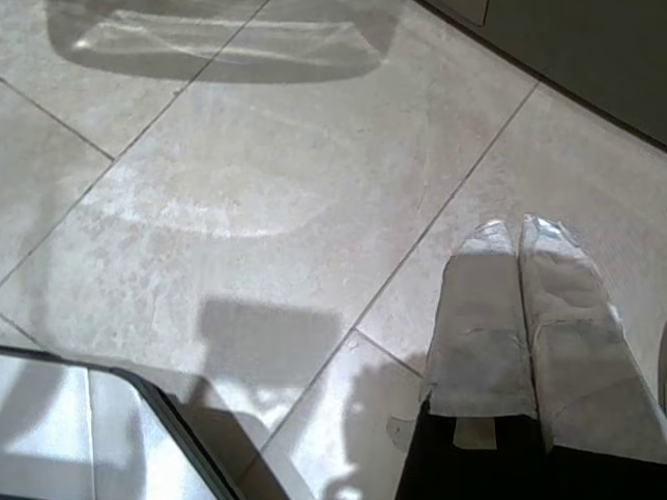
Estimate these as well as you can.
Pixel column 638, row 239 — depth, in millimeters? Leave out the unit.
739

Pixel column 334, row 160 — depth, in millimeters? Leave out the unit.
804

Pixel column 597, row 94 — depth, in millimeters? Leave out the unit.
752

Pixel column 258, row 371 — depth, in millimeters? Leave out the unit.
742

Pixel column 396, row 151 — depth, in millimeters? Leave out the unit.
799

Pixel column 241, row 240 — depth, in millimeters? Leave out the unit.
786

